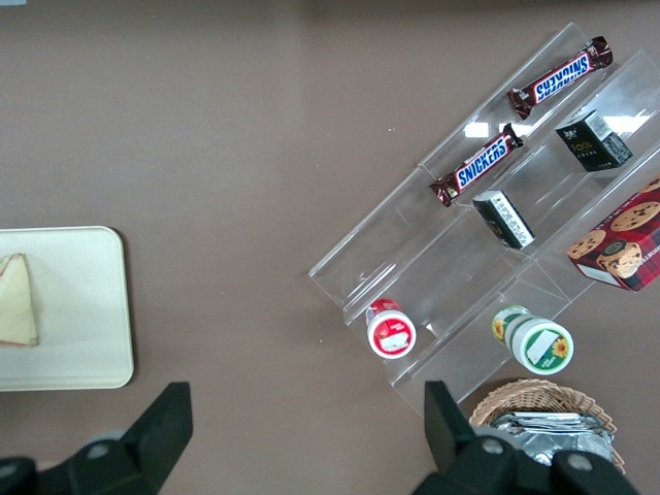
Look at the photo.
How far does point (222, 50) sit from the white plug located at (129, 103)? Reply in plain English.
I'd need a view that shows the white plug, and this one doesn't.

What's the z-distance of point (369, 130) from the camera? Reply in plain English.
From the viewpoint of this photo, point (369, 130) is 59 cm away.

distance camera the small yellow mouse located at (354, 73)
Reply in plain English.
This photo doesn't show any small yellow mouse.

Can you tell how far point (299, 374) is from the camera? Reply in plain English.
The camera depth at point (299, 374) is 63 cm.

